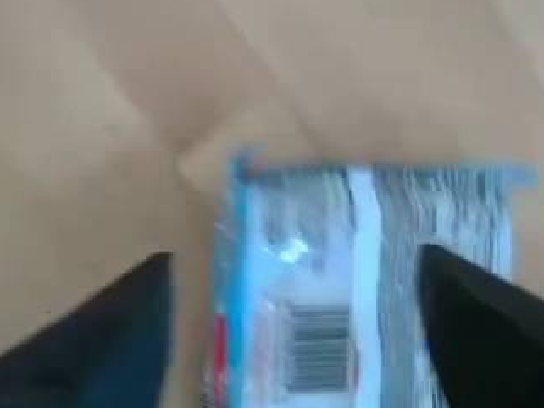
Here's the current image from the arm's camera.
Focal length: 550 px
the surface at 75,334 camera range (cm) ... 7.0
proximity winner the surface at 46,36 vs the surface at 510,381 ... surface at 510,381
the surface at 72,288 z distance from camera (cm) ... 19.2
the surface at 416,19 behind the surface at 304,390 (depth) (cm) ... 3.3
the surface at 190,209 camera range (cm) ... 19.9
